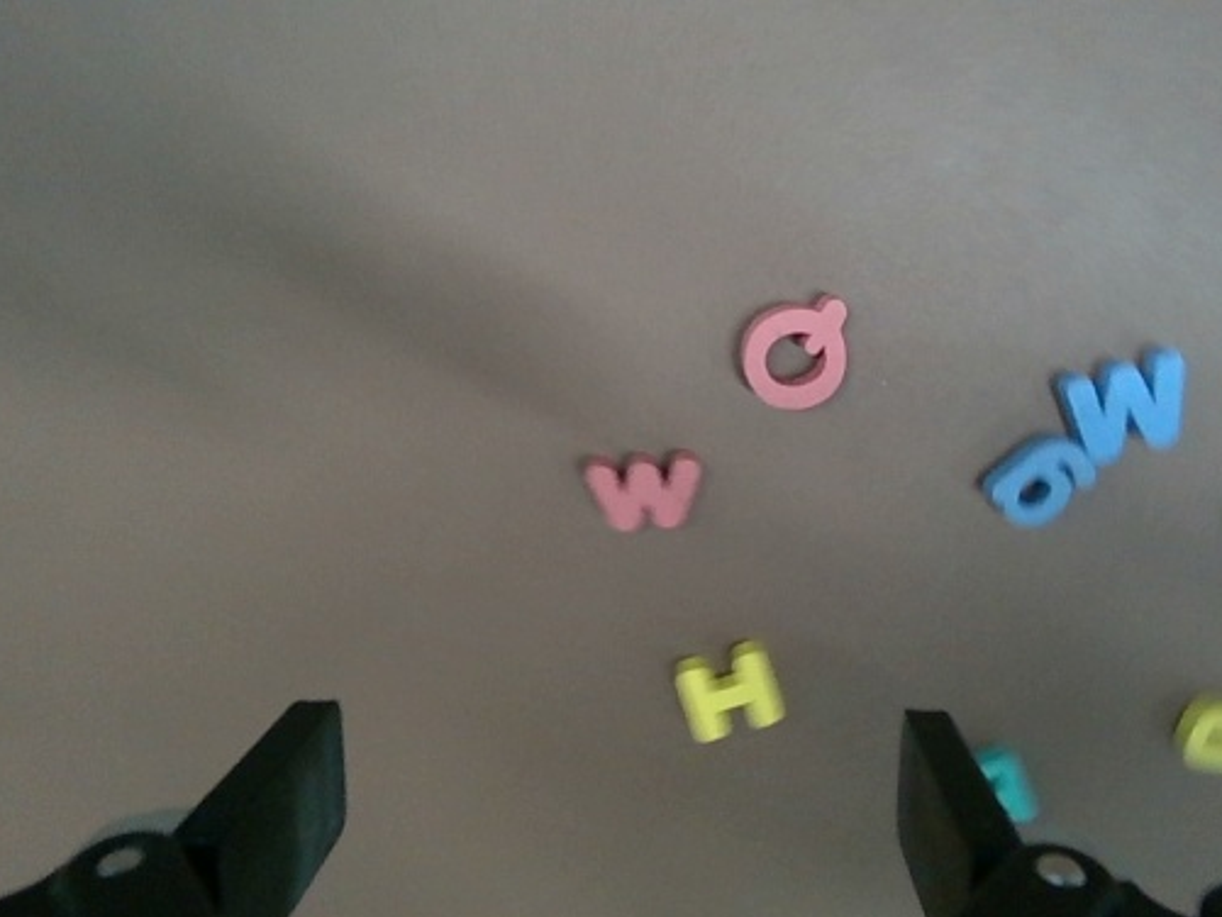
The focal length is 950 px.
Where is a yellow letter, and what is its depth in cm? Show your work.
Pixel: (711, 698)
Edge pixels: (681, 704), (775, 679)
Apparent size = sqrt((775 - 681)**2 + (704 - 679)**2) = 97 px
Actual size ~ 3.4 cm
Distance = focal length * actual size / apparent size = 950 * 3.4 / 97 = 33.3 cm
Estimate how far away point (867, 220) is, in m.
0.286
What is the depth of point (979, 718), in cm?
34.9
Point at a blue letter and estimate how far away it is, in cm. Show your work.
Pixel: (1145, 401)
Edge pixels: (1066, 424), (1182, 393)
Apparent size = sqrt((1182 - 1066)**2 + (424 - 393)**2) = 120 px
Actual size ~ 3.8 cm
Distance = focal length * actual size / apparent size = 950 * 3.8 / 120 = 30.1 cm
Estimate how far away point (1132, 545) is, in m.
0.329
